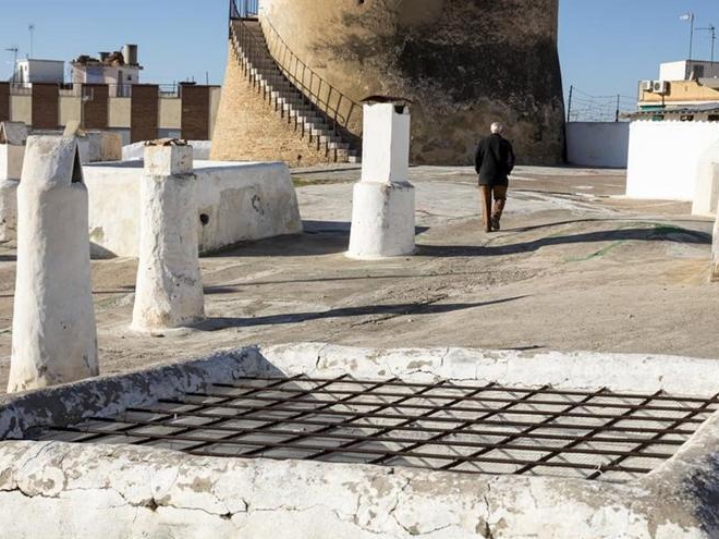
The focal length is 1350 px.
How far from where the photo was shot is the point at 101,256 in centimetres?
1641

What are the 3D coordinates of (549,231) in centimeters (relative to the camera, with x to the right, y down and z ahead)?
(234, -47, 1668)

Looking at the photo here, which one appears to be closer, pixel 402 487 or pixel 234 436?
pixel 402 487

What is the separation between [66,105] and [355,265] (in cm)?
4762

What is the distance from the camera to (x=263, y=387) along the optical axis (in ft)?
17.1

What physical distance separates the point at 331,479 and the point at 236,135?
93.7 feet

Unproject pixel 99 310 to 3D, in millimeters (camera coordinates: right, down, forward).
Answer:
(-2618, 417, 13500)

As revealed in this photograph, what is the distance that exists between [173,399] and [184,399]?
47 mm

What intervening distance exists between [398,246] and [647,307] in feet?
17.2

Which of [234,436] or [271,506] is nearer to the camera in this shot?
[271,506]

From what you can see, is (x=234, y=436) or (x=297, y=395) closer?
(x=234, y=436)

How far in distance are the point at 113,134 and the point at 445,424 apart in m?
18.2

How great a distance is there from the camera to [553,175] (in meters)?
27.1

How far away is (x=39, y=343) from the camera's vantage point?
924cm

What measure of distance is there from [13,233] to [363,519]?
54.1ft

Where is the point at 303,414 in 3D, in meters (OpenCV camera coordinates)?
(-0.20, 0.51, 4.73)

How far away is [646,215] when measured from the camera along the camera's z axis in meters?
18.1

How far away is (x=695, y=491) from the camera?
293cm

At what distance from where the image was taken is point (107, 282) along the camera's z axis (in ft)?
48.7

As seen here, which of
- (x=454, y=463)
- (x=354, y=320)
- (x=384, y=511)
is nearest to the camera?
(x=384, y=511)

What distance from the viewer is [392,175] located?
15.8m

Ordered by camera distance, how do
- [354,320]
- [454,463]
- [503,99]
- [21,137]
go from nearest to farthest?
[454,463]
[354,320]
[21,137]
[503,99]

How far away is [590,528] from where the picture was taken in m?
2.85
